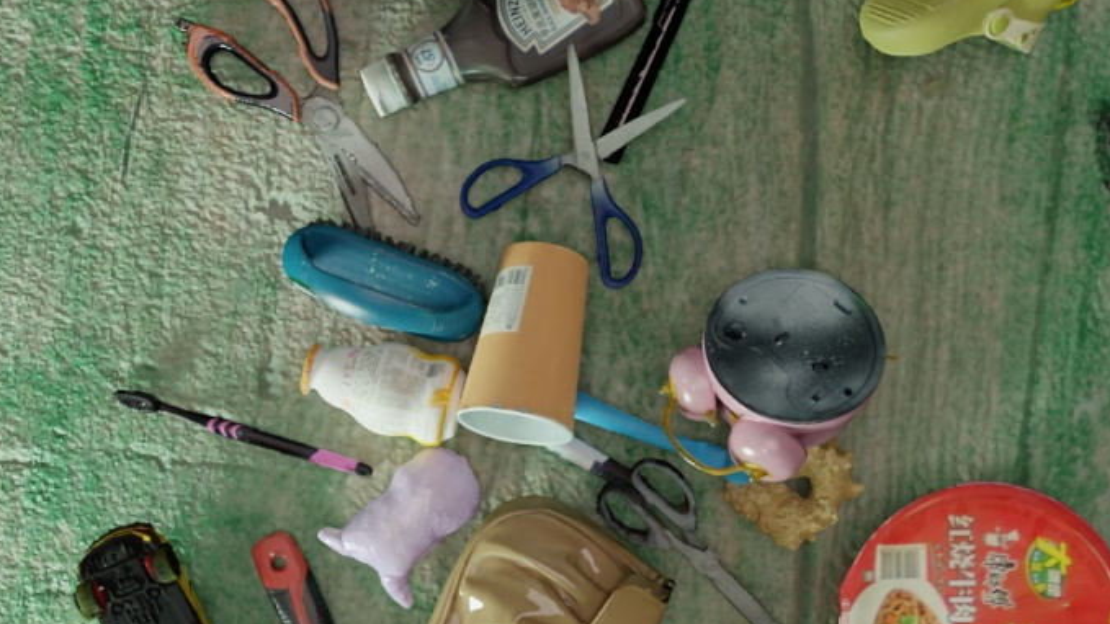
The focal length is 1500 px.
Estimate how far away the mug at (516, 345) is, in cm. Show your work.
Edge pixels: (543, 242), (514, 443)
Physical size across the line of sight ≈ 13.5 cm
Size in pixels = √((543 - 514)² + (443 - 242)²) = 203 px
Distance from the camera = focal length · physical size / size in pixels = 1500 · 13.5 / 203 = 99.8 cm
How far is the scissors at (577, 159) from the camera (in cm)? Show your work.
Edge pixels: (683, 101), (598, 273)
Physical size across the line of sight ≈ 13.0 cm
Size in pixels = √((683 - 598)² + (273 - 101)²) = 192 px
Distance from the camera = focal length · physical size / size in pixels = 1500 · 13.0 / 192 = 101.6 cm
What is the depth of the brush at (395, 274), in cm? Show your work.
Edge pixels: (282, 249), (483, 316)
Physical size across the line of sight ≈ 14.2 cm
Size in pixels = √((483 - 282)² + (316 - 249)²) = 212 px
Distance from the camera = focal length · physical size / size in pixels = 1500 · 14.2 / 212 = 100.5 cm
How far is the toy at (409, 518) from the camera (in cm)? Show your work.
Edge pixels: (460, 455), (369, 567)
Physical size across the line of sight ≈ 9.9 cm
Size in pixels = √((460 - 369)² + (567 - 455)²) = 144 px
Distance from the camera = focal length · physical size / size in pixels = 1500 · 9.9 / 144 = 103.1 cm
